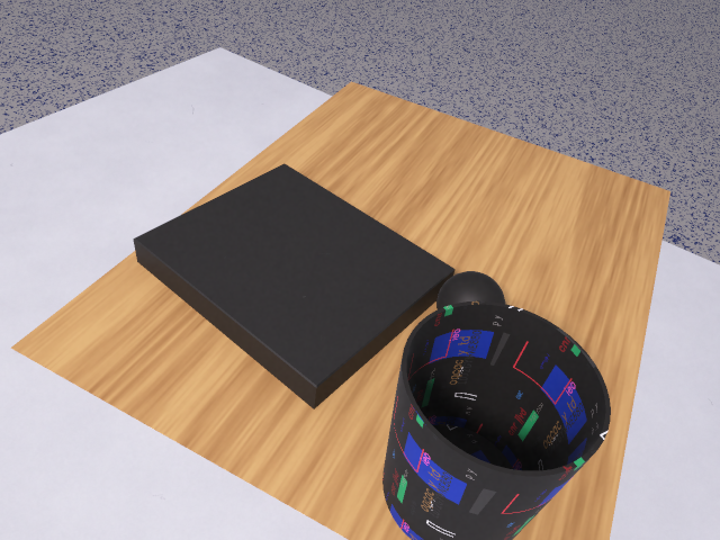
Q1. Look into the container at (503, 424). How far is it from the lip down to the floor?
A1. 9.2 centimetres.

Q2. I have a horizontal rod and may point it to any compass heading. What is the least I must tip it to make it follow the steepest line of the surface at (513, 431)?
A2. 86°.

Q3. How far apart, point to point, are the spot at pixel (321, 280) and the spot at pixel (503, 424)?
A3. 13.9 centimetres.

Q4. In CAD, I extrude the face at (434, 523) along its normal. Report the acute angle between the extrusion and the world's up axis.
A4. 86°.

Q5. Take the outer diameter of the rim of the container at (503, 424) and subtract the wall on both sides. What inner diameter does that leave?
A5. 8.2 centimetres.

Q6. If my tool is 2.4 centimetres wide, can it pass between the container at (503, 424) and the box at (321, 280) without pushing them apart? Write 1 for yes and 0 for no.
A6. 1

